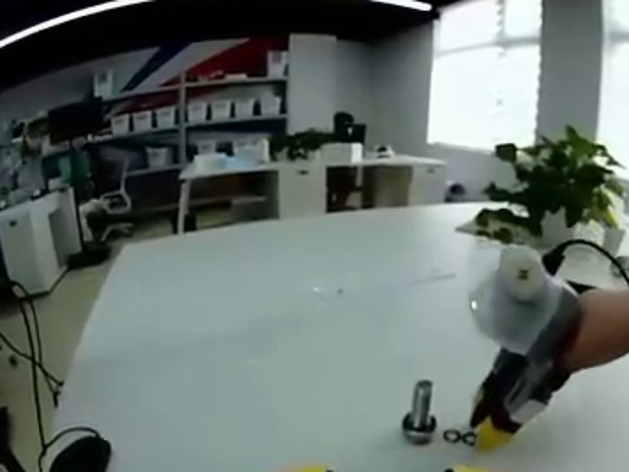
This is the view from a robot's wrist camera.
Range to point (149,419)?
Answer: roughly 36.9 centimeters
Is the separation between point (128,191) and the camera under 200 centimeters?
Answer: no
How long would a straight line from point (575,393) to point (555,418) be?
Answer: roughly 6.4 centimeters
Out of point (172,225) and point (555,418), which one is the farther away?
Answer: point (172,225)
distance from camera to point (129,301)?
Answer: roughly 68.1 centimeters
